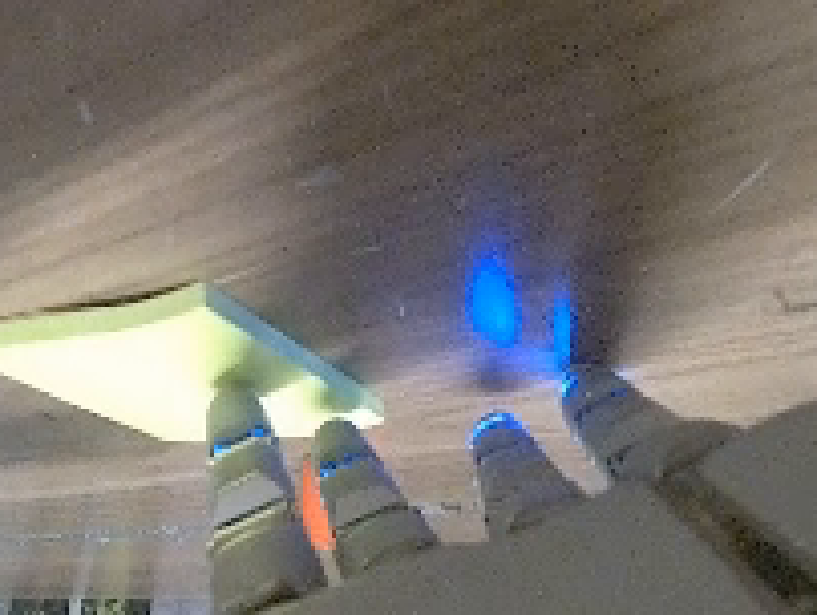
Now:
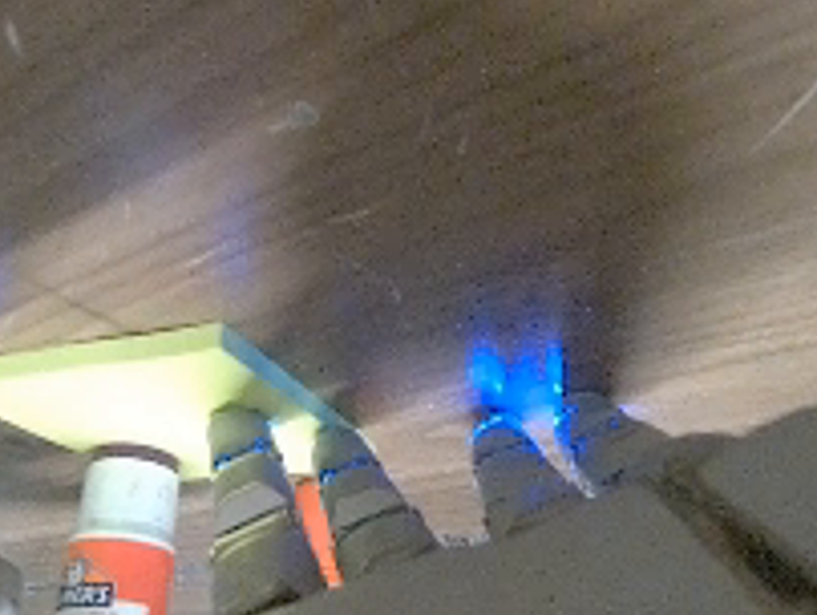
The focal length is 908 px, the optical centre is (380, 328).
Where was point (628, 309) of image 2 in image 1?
[606, 327]
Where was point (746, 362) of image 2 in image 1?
[710, 371]
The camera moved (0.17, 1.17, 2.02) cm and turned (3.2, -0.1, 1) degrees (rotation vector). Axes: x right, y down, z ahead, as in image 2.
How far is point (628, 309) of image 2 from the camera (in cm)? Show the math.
In image 1: (606, 327)
Lens distortion: small
Without the rotation = (606, 327) rotated by (-3.2, 0.1, -1) degrees = (608, 374)
Disparity in y = 374 - 309 = 65 px
Pixels from centre = 374 - 328 = 46 px
Depth = (focal length · move down - pixels from centre · move ahead) / disparity = (908 · 1.17 - 46 · 2.02) / 65 = (1062.36 - 92.92) / 65 = 969.44 / 65 = 14.9 cm
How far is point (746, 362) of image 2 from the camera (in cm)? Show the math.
In image 1: (710, 371)
Lens distortion: small
Without the rotation = (710, 371) rotated by (-3.2, 0.1, -1) degrees = (714, 416)
Disparity in y = 416 - 362 = 54 px
Pixels from centre = 416 - 328 = 88 px
Depth = (focal length · move down - pixels from centre · move ahead) / disparity = (908 · 1.17 - 88 · 2.02) / 54 = (1062.36 - 177.76) / 54 = 884.6 / 54 = 16.4 cm
